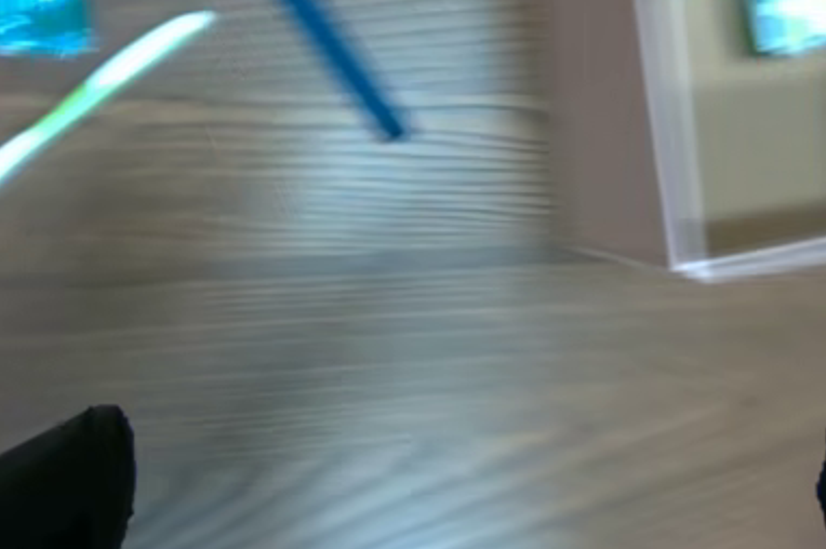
Question: fingers -> the toothpaste tube located at (40,20): lateral, vertical, depth?
Answer: Left 6.8 in, up 0.5 in, forward 8.0 in.

